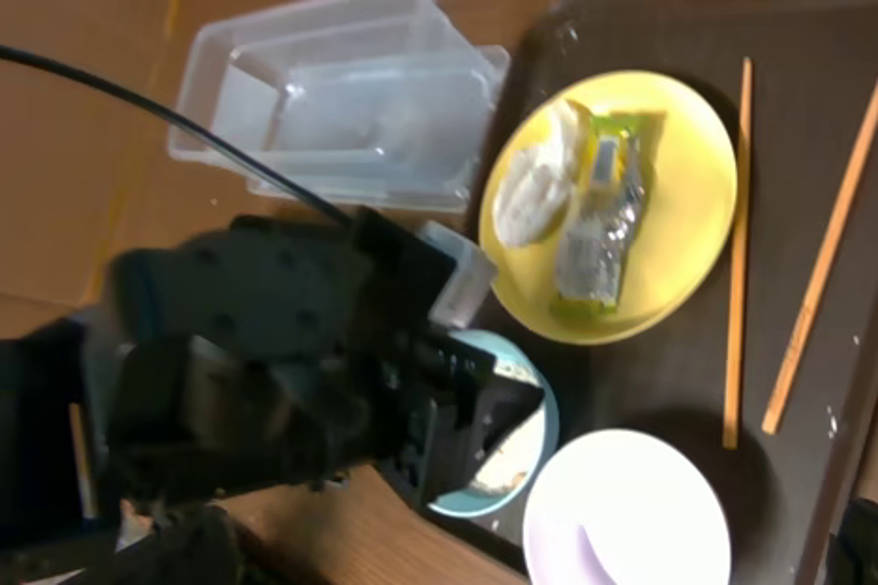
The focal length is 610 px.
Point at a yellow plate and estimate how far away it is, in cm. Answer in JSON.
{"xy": [693, 188], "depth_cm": 37.7}
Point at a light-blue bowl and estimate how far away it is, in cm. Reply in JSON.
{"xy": [484, 503], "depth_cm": 40.5}
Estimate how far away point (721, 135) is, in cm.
36.2
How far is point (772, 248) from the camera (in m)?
0.350
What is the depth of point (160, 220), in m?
0.772
